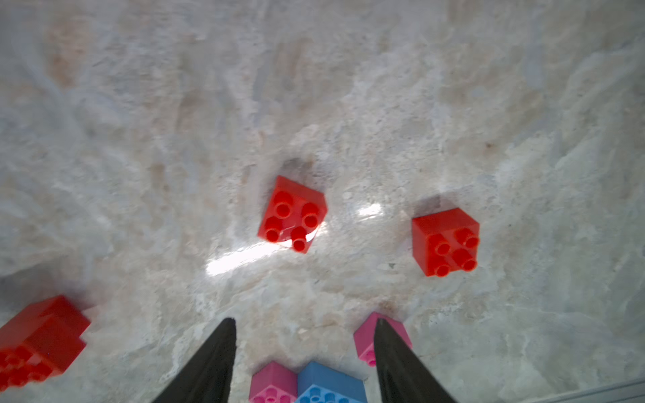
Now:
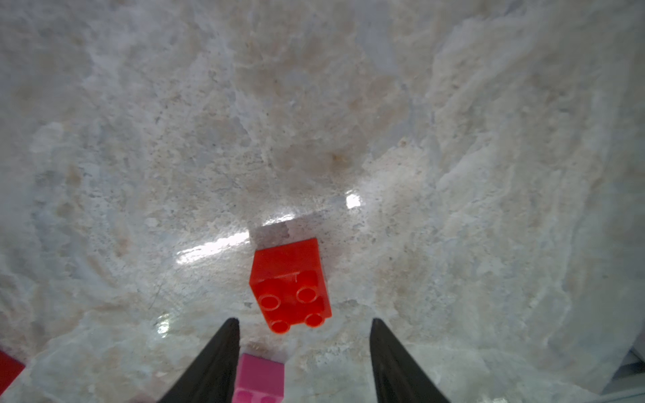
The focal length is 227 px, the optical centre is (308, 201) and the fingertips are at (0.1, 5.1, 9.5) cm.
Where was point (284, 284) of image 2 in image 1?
[450, 237]
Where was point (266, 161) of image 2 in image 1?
[440, 148]
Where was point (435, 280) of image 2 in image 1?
[541, 244]
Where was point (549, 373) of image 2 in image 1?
[624, 340]
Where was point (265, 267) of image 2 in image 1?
[431, 226]
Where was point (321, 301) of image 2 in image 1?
[476, 250]
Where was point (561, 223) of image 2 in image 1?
out of view
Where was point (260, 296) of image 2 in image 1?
[437, 244]
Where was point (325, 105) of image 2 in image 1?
[490, 110]
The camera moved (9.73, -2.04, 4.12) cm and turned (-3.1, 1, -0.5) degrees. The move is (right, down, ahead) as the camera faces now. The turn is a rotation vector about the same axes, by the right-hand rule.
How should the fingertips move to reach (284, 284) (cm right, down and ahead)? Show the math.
Same point in image 1: (450, 237)
Lens distortion: small
Without the rotation = (450, 237) rotated by (3.1, -1, 0.5) degrees = (443, 225)
Shift in x = 443 − 284 = 159 px
Pixels from centre = 443 − 308 = 135 px
Depth = (focal length × move right − pixels from centre × move ahead) ÷ shift = (227 × 9.73 − 135 × 4.12) ÷ 159 = (2208.71 − 556.2) ÷ 159 = 1652.51 ÷ 159 = 10.4 cm
Right of the camera ≈ -1.1 cm
Down from the camera ≈ 3.6 cm
From the fingertips = (right, down, depth) − fingertips = (-1.1, 3.6, 10.4) − (0.1, 5.1, 9.5) = (-1.2, -1.5, 0.9) cm
If I closed now, would that point be between the fingertips? maybe
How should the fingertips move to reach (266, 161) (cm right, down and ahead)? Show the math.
Same point in image 1: (440, 148)
Lens distortion: small
Without the rotation = (440, 148) rotated by (3.1, -1, 0.5) degrees = (437, 137)
Shift in x = 437 − 266 = 171 px
Pixels from centre = 437 − 308 = 129 px
Depth = (focal length × move right − pixels from centre × move ahead) ÷ shift = (227 × 9.73 − 129 × 4.12) ÷ 171 = (2208.71 − 531.48) ÷ 171 = 1677.23 ÷ 171 = 9.8 cm
Right of the camera = (x − centre x) × depth ÷ focal length = (266 − 308) × 9.8 ÷ 227 = -1.8 cm
Down from the camera = (y − centre y) × depth ÷ focal length = (161 − 201) × 9.8 ÷ 227 = -1.7 cm
From the fingertips = (right, down, depth) − fingertips = (-1.8, -1.7, 9.8) − (0.1, 5.1, 9.5) = (-1.9, -6.8, 0.3) cm
If I closed now, would that point be between the fingertips? no
